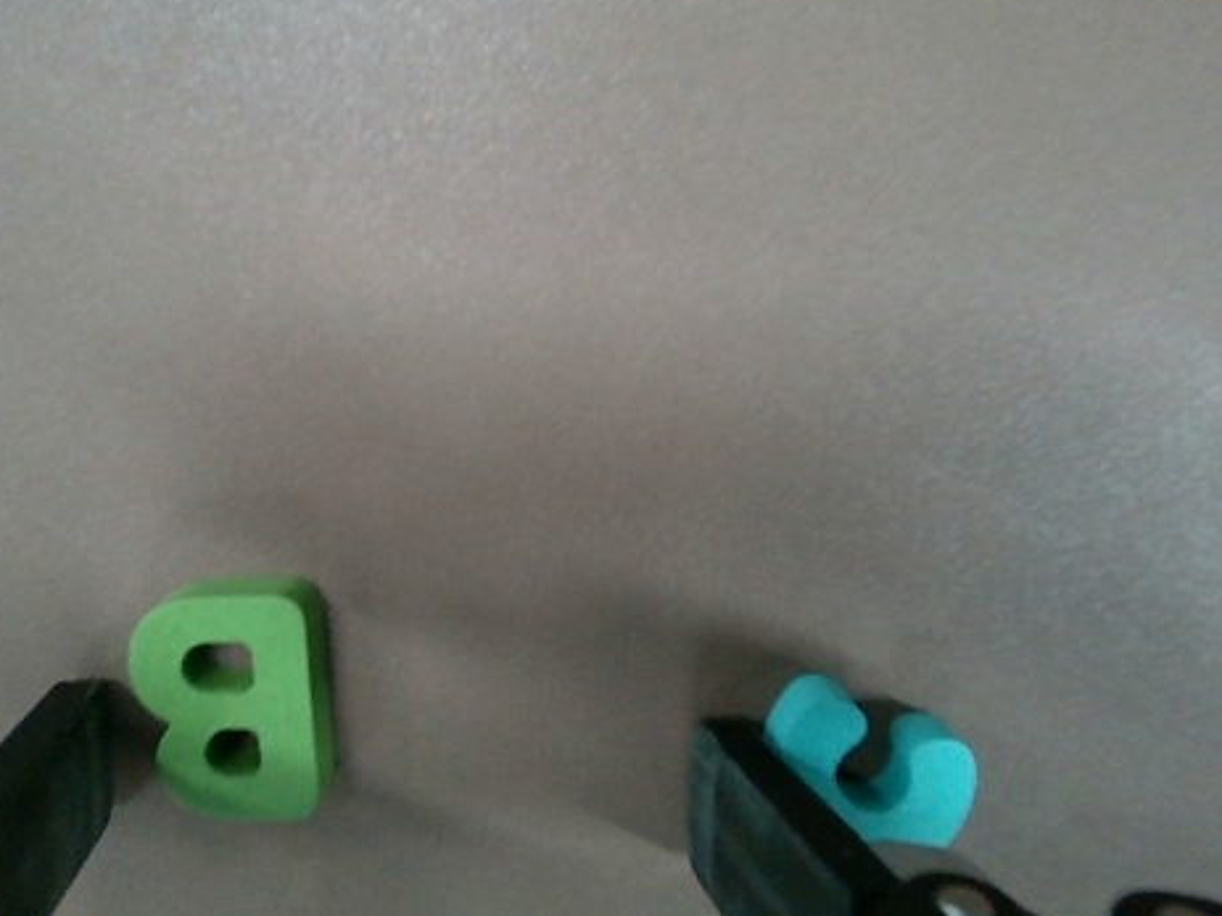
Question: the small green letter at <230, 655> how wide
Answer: I'd say 24 mm.

